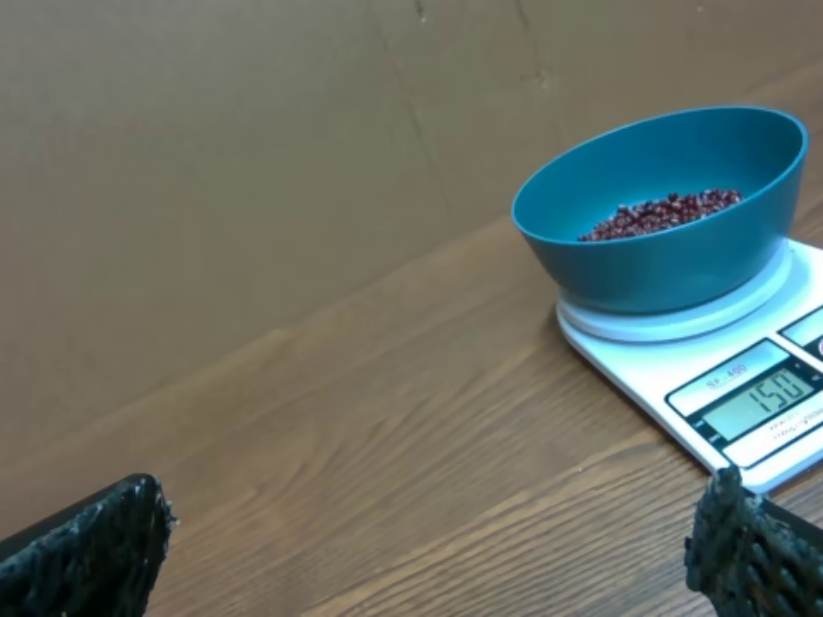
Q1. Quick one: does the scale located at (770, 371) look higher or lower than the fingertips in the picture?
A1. higher

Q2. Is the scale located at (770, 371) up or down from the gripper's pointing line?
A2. down

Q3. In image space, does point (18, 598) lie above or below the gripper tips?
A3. below

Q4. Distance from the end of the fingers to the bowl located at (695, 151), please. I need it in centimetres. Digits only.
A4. 36.1

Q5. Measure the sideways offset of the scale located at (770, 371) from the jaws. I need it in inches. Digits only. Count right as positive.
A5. 6.5

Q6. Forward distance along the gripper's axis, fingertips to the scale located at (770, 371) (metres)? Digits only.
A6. 0.164

